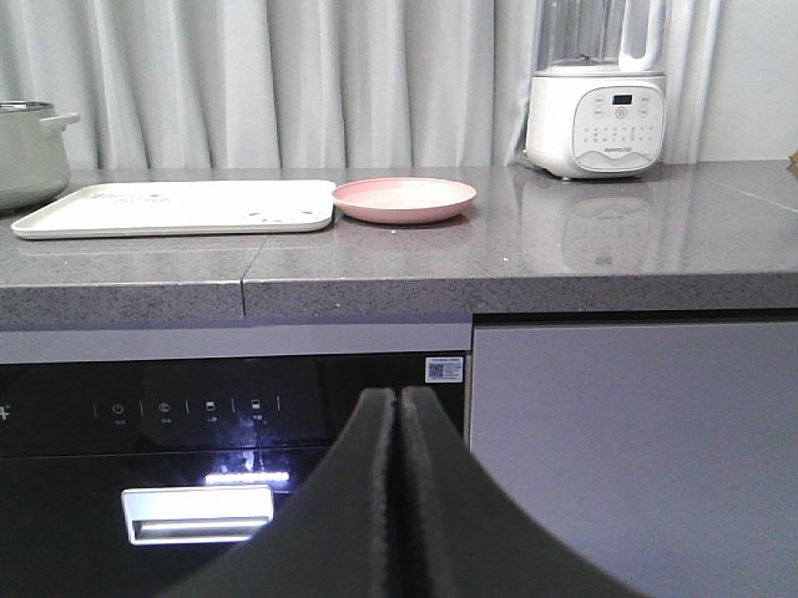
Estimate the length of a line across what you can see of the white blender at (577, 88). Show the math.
Physical span ~ 21.7 cm
Endpoints: (531, 88), (663, 90)
Span in pixels = sqrt((663 - 531)**2 + (90 - 88)**2) = 132 px
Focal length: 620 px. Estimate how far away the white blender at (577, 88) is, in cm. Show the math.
Distance = focal length * physical span / span in pixels = 620 * 21.7 / 132 = 101.9 cm
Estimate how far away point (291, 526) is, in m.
0.073
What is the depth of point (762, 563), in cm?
77.8
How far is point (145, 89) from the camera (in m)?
1.159
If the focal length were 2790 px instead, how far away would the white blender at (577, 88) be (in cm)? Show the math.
Distance = focal length * physical span / span in pixels = 2790 * 21.7 / 132 = 458.7 cm
